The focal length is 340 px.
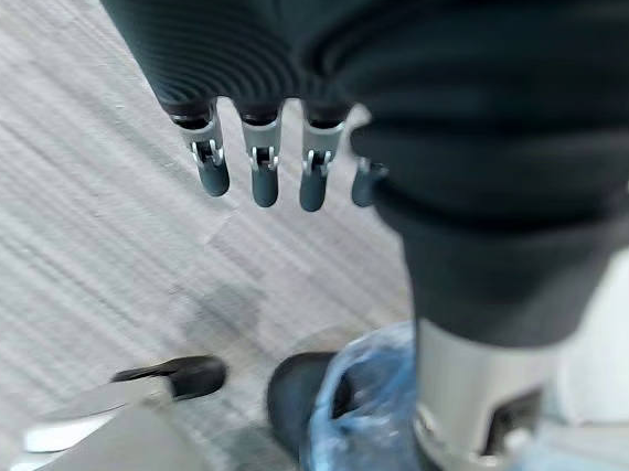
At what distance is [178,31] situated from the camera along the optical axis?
0.065 m

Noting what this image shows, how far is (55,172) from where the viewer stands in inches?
23.02

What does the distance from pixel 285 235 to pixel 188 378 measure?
11.93 inches

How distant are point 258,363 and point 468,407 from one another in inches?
22.57

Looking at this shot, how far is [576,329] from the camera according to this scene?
0.075 metres

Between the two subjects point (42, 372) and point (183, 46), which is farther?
point (42, 372)

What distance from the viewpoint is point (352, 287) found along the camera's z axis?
699mm

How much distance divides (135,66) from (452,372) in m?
0.769

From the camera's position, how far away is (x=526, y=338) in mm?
70

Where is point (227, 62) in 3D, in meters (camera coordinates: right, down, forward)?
(-0.018, -0.035, 0.073)

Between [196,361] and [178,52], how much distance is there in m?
0.576

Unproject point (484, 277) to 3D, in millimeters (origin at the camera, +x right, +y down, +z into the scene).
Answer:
(32, 8, 64)

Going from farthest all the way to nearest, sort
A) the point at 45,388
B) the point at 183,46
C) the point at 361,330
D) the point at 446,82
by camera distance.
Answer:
the point at 361,330
the point at 45,388
the point at 183,46
the point at 446,82

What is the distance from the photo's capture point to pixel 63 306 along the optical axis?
54.7 centimetres

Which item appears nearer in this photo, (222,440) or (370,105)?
(370,105)

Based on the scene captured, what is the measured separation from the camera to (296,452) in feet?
1.600

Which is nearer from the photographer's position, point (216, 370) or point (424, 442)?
point (424, 442)

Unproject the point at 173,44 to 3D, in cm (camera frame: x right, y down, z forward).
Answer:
(-2.7, -3.7, 7.0)

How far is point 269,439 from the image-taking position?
0.588 m

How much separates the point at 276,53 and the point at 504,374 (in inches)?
3.29

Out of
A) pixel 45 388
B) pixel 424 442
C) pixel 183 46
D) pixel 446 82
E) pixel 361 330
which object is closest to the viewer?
pixel 446 82

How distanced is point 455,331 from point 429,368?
0.019 m

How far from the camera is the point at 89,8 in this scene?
662 millimetres
